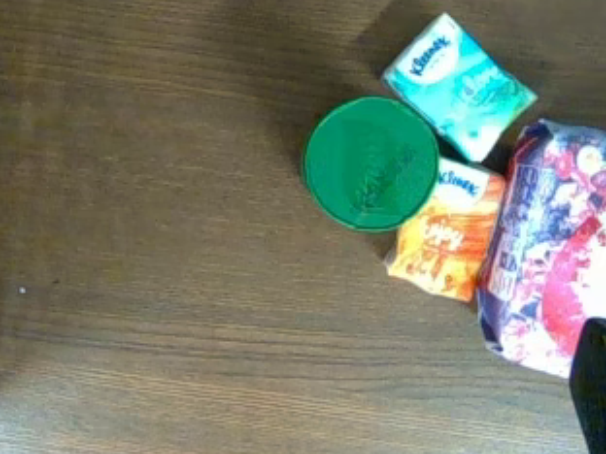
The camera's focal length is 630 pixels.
What's the distance from my viewpoint to the green lid seen at (370, 160) (metres)? No need to be exact.
The depth of the green lid seen at (370, 160) is 0.31m.

Depth of the teal packet seen at (443, 76) from the viewer (metres)? No need to be exact.
In camera coordinates, the teal packet seen at (443, 76) has a depth of 0.36m.

What would you say the width of the green lid seen at (370, 160) is (metres)? No need to be exact.
To grasp the green lid seen at (370, 160), the gripper must open about 0.06m.

